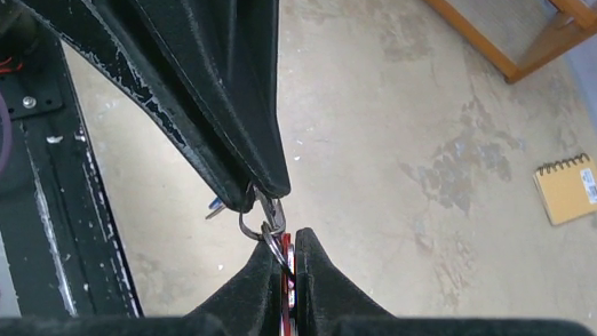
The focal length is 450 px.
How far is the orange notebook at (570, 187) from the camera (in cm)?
65.2
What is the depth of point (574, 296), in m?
0.626
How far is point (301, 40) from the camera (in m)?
0.611
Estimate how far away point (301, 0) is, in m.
0.623
